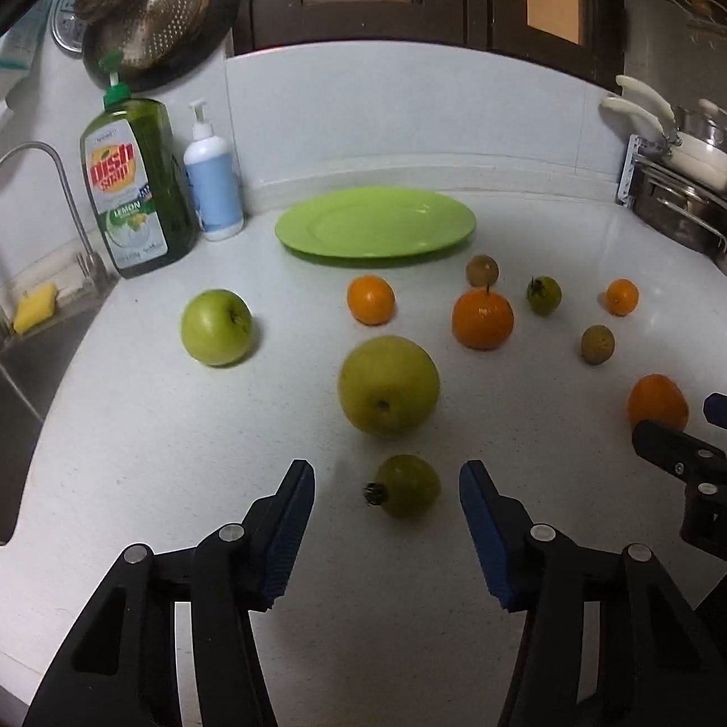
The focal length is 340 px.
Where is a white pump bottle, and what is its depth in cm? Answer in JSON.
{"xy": [213, 174], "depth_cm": 30.9}
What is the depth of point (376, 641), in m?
0.109
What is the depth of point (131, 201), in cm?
26.4
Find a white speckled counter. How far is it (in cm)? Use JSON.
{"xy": [167, 448], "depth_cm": 17.1}
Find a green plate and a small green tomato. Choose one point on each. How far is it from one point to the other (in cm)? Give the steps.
Green plate: pixel (375, 222), depth ≈ 36.7 cm
Small green tomato: pixel (407, 484), depth ≈ 13.5 cm
Gap across the image ≈ 22.4 cm
Depth gap = 36.7 - 13.5 = 23.2 cm
Distance = sqrt(gap across the image^2 + depth gap^2) = sqrt(22.4^2 + 23.2^2) = 32.2 cm
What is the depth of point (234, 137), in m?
0.352
